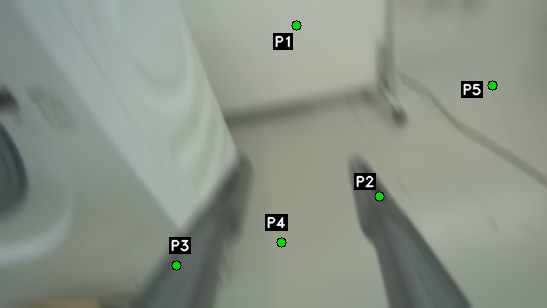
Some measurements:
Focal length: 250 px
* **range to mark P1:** 82 centimeters
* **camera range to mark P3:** 6 centimeters
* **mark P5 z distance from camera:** 93 centimeters
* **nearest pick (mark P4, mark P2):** mark P2
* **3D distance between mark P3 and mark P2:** 7 centimeters
